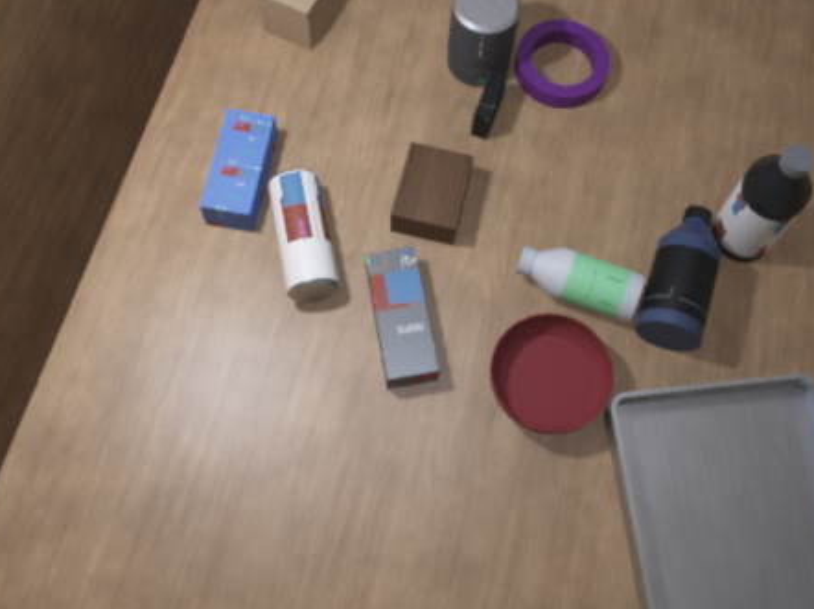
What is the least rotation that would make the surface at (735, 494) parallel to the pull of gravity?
90°.
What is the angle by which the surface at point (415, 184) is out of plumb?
90°.
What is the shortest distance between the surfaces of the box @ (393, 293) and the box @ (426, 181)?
25 mm.
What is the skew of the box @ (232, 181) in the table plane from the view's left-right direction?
81°.
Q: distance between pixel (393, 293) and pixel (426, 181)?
130 mm.
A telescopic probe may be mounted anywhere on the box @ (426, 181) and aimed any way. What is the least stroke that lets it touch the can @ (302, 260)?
65 mm.
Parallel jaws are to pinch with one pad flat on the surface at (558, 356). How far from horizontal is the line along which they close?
90°.
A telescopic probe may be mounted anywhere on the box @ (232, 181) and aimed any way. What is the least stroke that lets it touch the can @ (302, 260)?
8 mm.
